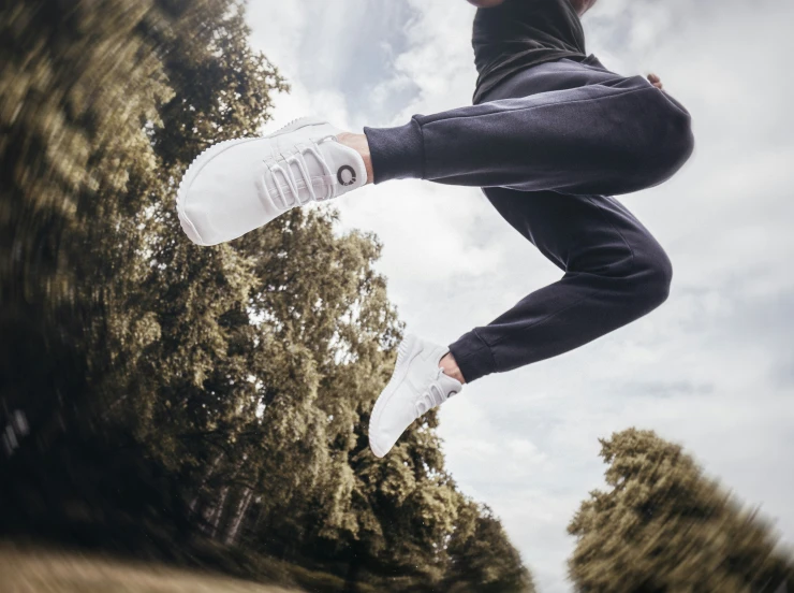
Prompt: Determine the physical width of the pant cuff at (396, 152).
Response: Approx. 8.5 cm.

Prompt: how long the white sneaker at (265, 179) in real life
Response: Approx. 30.1 cm.

Prompt: distance camera the white sneaker at (265, 179)
Response: Approx. 96.2 cm.

